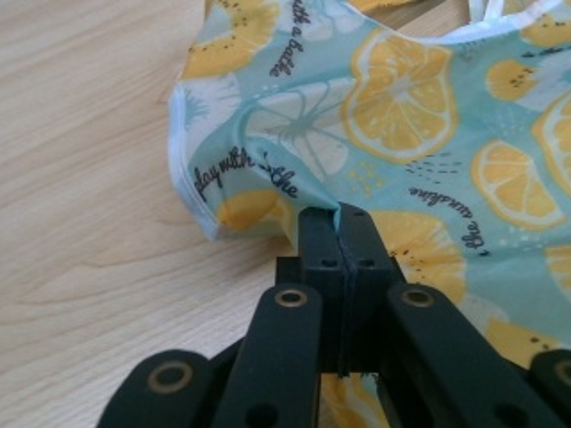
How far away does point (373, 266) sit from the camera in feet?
0.257

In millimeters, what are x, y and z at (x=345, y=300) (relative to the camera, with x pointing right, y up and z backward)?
(12, -18, -81)

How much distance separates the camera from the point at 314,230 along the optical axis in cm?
9.4

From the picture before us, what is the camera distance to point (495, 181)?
0.129 m

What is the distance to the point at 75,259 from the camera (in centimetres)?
13.9

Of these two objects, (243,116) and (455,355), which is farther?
(243,116)

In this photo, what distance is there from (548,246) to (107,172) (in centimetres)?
15.6

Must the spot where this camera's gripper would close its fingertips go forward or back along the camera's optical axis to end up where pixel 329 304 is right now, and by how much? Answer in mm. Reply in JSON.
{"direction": "back", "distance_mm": 33}

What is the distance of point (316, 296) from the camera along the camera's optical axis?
0.073 m

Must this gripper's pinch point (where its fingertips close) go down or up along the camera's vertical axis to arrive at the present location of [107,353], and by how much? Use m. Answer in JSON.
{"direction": "down", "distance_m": 0.038}

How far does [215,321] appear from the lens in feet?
0.426

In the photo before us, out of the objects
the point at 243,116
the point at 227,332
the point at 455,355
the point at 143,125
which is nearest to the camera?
the point at 455,355

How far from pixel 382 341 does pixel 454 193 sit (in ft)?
0.231

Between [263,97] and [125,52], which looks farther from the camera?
[125,52]

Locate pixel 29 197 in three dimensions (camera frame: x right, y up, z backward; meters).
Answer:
(-0.098, 0.007, -0.149)

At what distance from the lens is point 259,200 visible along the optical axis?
101 mm

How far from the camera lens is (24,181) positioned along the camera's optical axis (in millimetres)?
152

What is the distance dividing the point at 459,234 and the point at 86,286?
0.411 feet

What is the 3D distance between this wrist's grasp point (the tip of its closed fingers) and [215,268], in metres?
0.045

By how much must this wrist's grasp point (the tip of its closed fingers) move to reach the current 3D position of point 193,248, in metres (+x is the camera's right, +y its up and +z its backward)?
(-0.044, -0.005, -0.027)

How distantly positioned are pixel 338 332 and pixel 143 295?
3.11 inches

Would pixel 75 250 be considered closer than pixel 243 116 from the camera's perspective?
No

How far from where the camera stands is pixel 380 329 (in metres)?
0.078

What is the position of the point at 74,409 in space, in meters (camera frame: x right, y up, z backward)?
(-0.065, -0.060, -0.119)

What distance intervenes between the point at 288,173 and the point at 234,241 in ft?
0.160

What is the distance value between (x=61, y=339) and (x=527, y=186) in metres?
0.162

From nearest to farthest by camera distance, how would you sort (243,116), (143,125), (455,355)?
1. (455,355)
2. (243,116)
3. (143,125)
